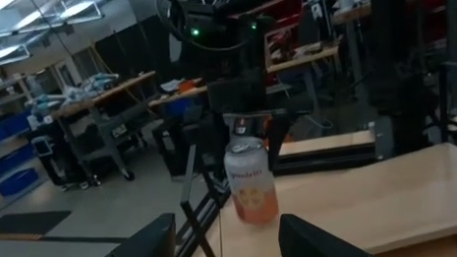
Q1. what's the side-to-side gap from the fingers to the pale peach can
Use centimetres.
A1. 5.7 centimeters to the right.

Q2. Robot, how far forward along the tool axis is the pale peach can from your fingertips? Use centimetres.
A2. Around 31.6 centimeters.

